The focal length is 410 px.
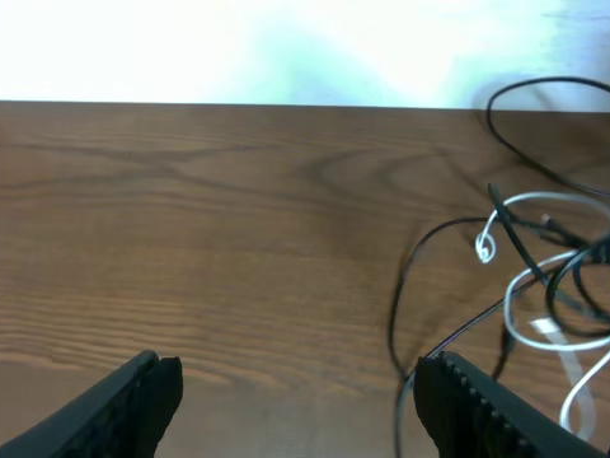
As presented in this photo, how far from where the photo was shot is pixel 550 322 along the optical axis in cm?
43.3

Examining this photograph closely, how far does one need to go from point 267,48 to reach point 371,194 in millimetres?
207

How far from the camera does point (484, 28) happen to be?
1.383ft

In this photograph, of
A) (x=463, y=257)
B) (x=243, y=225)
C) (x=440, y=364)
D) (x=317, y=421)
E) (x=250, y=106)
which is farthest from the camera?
(x=250, y=106)

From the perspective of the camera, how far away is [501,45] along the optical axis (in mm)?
439

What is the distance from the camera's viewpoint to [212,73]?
0.512 metres

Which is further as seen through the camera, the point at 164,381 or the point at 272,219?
the point at 272,219

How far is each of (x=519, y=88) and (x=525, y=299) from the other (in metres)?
0.251

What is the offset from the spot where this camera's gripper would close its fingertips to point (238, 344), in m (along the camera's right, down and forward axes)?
(-0.070, 0.090, 0.349)

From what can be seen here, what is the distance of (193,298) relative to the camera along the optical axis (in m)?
0.467

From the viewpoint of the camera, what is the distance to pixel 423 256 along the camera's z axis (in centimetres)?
46.8

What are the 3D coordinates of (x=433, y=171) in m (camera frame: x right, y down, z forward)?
(0.158, -0.071, 0.508)

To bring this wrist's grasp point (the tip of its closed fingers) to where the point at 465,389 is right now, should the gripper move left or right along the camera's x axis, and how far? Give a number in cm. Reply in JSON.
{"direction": "right", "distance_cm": 3.3}

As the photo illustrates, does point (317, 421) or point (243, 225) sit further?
point (243, 225)

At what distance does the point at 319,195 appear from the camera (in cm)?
50.6

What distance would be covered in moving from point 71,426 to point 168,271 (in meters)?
0.439

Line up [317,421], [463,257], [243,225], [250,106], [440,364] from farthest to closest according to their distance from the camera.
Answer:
[250,106] > [243,225] > [463,257] > [317,421] > [440,364]

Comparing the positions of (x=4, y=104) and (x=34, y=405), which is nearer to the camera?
(x=34, y=405)

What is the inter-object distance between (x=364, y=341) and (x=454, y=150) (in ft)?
0.858

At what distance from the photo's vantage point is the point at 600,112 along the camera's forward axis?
20.58 inches

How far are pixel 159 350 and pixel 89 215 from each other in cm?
19.9

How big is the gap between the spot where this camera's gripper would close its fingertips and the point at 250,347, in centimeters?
36.4

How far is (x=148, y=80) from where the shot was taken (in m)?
0.533

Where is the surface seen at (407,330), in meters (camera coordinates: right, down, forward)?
(0.108, 0.107, 0.439)

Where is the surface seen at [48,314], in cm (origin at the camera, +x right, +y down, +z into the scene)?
(-29.6, 9.9, 46.9)

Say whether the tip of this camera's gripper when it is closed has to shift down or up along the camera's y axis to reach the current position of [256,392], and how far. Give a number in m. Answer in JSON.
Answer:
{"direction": "down", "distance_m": 0.135}

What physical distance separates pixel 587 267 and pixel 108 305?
537 mm
